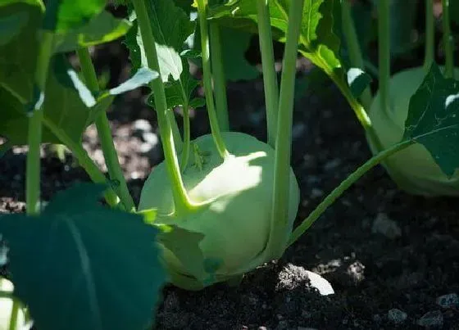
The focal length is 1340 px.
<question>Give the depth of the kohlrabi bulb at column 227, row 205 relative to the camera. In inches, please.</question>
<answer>Maybe 30.6 inches.</answer>
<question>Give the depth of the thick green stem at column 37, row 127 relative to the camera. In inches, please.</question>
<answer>Maybe 27.0 inches.</answer>
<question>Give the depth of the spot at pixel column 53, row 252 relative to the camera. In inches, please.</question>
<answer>Maybe 24.8 inches.</answer>
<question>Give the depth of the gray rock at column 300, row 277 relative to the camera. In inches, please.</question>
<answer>Maybe 33.1 inches.</answer>
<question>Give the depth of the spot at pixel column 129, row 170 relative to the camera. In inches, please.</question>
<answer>Maybe 42.8 inches.</answer>
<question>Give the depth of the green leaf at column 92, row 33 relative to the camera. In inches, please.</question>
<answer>Maybe 26.2 inches.</answer>
